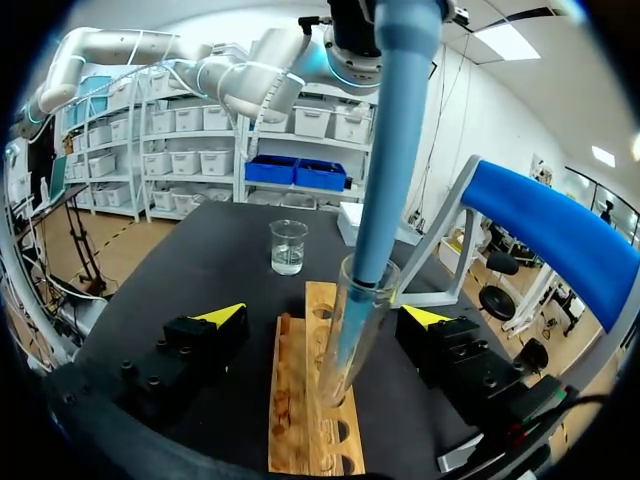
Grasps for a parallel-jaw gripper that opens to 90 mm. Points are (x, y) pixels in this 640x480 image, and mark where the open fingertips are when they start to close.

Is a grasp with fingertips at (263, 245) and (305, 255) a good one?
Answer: Yes

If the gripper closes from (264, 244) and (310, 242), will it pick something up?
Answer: Yes

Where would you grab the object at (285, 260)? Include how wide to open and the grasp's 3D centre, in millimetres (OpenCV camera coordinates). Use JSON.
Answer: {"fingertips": [[263, 241], [311, 244]], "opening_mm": 87, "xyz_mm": [-65, 16, 372]}

